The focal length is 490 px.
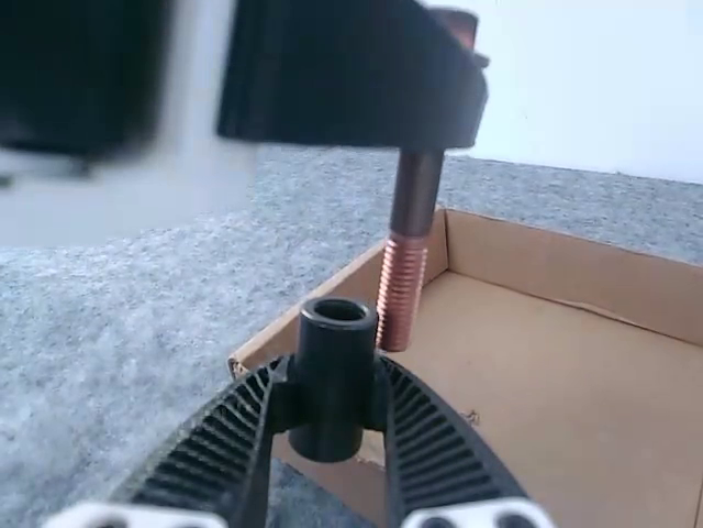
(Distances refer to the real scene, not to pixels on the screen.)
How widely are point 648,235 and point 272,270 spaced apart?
0.226 m

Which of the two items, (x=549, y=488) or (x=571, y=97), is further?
(x=571, y=97)

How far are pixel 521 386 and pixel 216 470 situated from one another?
153 millimetres

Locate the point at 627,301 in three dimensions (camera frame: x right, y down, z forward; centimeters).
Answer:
(12.1, 1.7, 22.7)

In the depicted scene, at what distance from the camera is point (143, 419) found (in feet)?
0.688

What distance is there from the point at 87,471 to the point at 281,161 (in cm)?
32.0

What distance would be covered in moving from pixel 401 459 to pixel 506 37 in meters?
0.359

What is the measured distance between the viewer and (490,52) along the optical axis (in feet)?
1.239

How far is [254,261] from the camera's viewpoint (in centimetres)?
31.1

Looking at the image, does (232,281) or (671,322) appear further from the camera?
(232,281)

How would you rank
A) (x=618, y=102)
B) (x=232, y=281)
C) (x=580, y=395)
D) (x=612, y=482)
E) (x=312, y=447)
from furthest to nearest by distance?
(x=618, y=102) > (x=232, y=281) > (x=580, y=395) > (x=612, y=482) > (x=312, y=447)

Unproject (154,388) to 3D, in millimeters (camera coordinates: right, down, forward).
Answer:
(-94, 56, 224)

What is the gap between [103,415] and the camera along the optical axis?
213mm

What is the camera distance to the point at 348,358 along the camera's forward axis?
0.353 ft

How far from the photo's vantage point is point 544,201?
345 mm

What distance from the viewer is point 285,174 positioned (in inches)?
16.93

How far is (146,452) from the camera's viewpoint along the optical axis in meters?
0.195

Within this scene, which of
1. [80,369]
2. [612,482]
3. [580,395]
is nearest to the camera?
[612,482]

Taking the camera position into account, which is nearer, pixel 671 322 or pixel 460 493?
pixel 460 493

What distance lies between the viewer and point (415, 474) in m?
0.084

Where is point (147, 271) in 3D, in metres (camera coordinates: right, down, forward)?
(-0.135, 0.004, 0.312)

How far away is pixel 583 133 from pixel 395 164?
14.8 centimetres

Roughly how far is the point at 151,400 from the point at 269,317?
69 millimetres
